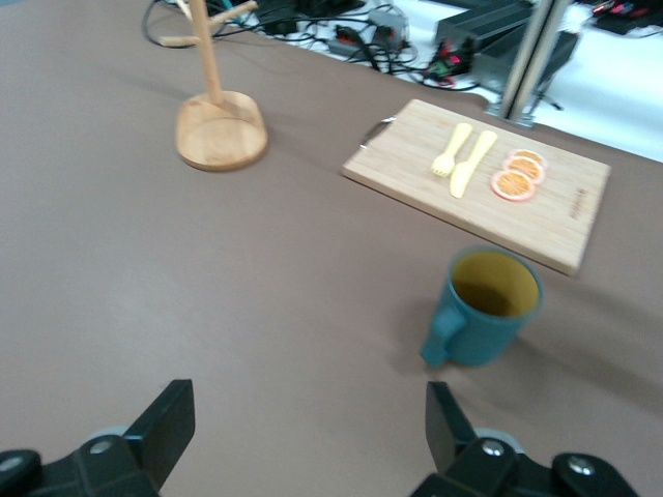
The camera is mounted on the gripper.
Would the teal cup remain out ahead of the end effector after it moves 20 inches forward?

No

How much lateral travel brings the tool tip in line with the teal cup?

Right 6.7 inches

